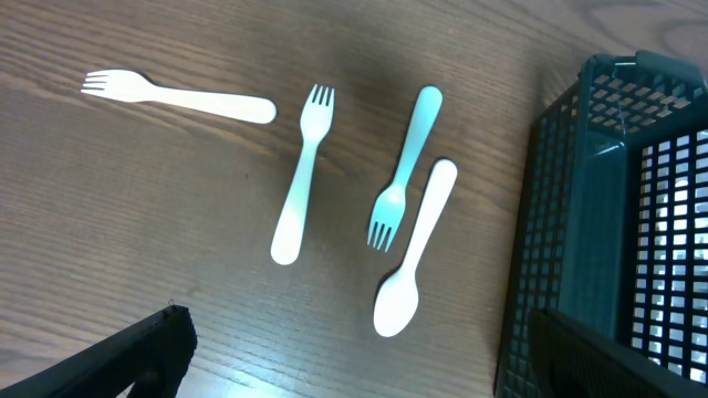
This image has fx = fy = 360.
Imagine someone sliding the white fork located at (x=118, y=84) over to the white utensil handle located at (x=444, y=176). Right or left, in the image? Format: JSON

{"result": "right"}

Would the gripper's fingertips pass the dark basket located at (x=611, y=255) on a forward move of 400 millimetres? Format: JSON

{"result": true}

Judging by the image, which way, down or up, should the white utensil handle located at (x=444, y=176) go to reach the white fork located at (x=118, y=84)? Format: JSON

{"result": "up"}

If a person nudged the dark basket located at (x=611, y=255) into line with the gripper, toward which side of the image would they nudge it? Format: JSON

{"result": "left"}

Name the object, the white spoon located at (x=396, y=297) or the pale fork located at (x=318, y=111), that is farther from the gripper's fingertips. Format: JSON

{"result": "pale fork"}

